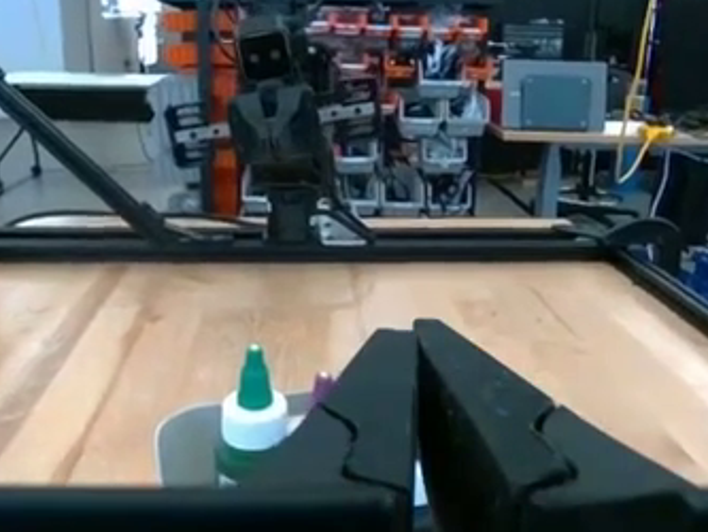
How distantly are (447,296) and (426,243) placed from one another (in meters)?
0.12

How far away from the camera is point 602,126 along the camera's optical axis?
7.509 feet

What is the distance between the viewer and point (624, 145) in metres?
2.25

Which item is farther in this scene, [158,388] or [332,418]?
[158,388]

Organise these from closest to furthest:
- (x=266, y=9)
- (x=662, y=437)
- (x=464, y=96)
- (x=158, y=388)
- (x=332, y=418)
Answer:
(x=332, y=418), (x=662, y=437), (x=158, y=388), (x=266, y=9), (x=464, y=96)

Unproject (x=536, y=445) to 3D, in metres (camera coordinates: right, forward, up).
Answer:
(0.017, 0.067, -0.017)

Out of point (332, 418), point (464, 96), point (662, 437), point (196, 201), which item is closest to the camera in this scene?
point (332, 418)

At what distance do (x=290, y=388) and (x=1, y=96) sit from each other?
0.44m

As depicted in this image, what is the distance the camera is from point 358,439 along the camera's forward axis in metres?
0.07

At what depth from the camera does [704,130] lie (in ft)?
7.88

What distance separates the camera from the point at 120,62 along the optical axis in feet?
15.17

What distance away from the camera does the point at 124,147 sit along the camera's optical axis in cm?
392.6

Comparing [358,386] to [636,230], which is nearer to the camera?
[358,386]

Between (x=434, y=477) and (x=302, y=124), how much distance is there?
1.619ft

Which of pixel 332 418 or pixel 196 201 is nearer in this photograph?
pixel 332 418

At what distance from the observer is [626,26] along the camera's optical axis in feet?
14.20

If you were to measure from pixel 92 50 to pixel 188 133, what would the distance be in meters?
4.51

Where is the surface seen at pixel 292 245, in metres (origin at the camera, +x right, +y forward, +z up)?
(-0.068, 0.760, 0.023)

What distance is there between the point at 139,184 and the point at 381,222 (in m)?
3.00

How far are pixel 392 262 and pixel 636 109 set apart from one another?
203.6 centimetres

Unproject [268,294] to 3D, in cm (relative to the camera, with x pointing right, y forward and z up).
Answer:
(-8.3, 67.3, -2.7)

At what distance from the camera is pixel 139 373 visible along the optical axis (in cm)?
51.9

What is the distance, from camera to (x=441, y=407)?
0.278 feet
